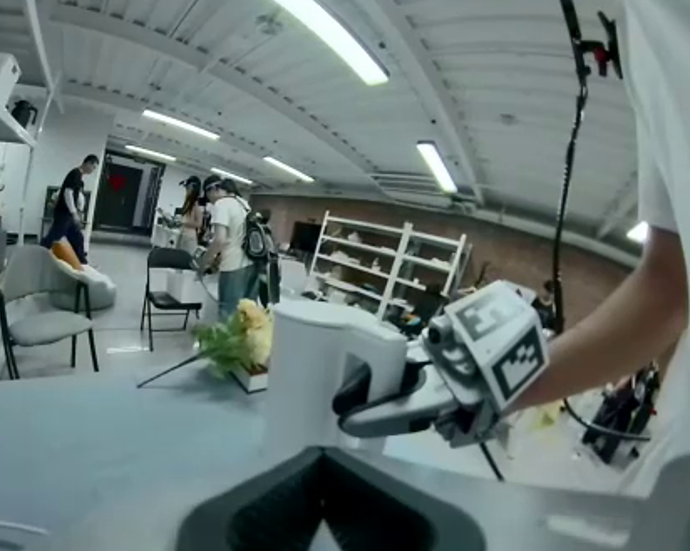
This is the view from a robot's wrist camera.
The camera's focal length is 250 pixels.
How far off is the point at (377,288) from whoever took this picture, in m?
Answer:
I'd say 4.867 metres.
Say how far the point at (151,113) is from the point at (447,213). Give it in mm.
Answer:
5010 millimetres or so.
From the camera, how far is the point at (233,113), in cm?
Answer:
About 350.2 centimetres from the camera.
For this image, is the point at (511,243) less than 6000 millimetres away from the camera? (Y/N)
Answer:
Y.
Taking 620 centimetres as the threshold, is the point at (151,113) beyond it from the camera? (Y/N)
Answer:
N.
